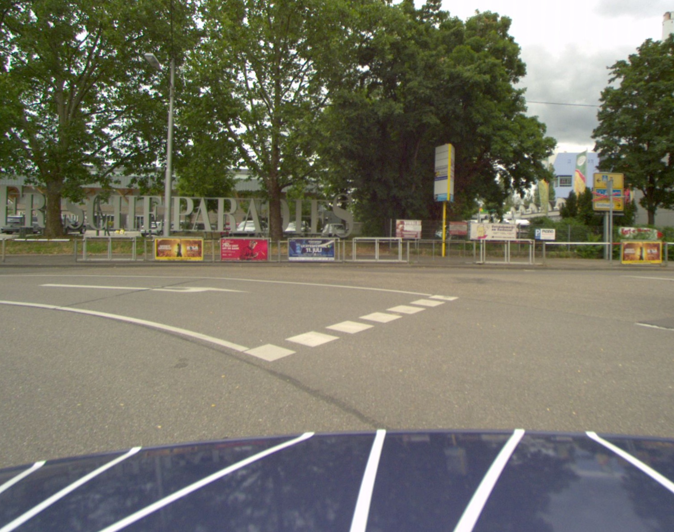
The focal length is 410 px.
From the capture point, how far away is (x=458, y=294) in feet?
29.6

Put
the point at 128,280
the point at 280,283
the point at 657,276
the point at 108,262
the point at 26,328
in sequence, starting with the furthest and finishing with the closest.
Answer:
the point at 108,262 → the point at 657,276 → the point at 128,280 → the point at 280,283 → the point at 26,328

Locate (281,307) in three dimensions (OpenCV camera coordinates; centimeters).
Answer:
(-96, 75, 797)

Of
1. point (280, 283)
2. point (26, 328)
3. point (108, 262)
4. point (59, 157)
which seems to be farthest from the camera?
point (59, 157)

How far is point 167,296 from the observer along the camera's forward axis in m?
9.20

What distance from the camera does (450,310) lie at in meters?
7.46

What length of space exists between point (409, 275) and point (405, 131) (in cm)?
754

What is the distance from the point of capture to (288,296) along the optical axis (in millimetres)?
9186

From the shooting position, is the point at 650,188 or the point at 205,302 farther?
the point at 650,188

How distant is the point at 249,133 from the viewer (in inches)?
661

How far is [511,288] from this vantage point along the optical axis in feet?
32.8

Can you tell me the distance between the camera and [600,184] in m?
17.4

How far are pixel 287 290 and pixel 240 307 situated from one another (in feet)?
6.49

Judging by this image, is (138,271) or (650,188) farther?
(650,188)

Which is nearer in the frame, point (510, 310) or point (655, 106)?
point (510, 310)

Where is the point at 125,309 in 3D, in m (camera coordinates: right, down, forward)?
(-3.71, 0.74, 7.97)

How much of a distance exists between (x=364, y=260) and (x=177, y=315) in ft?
36.7

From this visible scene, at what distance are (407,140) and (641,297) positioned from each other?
1229 centimetres

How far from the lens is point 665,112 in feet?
57.1

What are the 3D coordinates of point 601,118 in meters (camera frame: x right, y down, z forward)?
(14.32, -7.92, 19.84)

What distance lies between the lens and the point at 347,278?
486 inches

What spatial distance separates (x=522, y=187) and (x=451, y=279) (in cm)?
1255

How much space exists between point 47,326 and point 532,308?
815 cm
